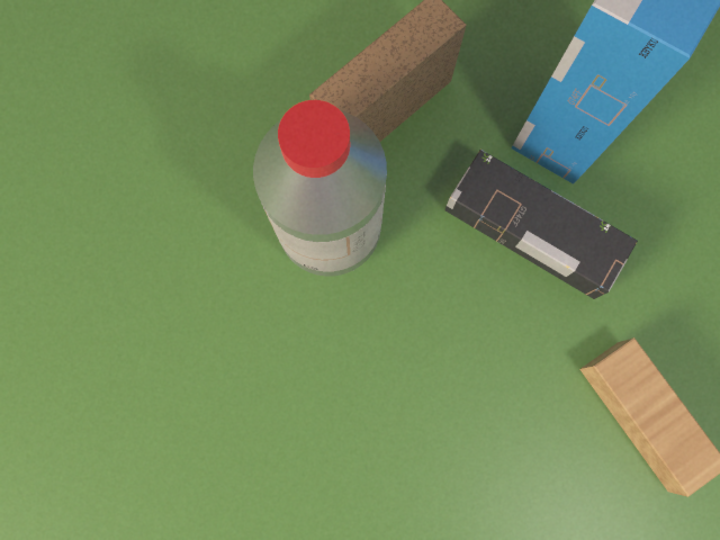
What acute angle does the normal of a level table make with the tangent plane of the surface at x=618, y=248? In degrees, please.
90
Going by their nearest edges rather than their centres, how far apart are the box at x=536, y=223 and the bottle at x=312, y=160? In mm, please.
40
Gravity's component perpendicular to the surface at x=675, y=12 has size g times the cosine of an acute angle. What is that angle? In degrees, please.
0
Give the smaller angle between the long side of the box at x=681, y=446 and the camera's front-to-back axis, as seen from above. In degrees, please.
33
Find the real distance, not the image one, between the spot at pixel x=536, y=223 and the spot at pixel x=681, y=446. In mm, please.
145
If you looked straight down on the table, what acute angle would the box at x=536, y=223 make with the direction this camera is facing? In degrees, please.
57
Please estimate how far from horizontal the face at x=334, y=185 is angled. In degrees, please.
58
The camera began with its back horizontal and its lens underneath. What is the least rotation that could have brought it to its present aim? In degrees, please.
11
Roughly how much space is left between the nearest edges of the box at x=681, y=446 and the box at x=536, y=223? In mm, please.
29
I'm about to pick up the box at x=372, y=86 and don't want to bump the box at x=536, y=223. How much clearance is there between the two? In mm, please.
50
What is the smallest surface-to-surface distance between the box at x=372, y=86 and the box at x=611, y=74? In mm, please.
55
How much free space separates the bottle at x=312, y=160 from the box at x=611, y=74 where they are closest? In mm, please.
93
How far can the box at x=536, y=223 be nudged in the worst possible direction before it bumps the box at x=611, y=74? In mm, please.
22
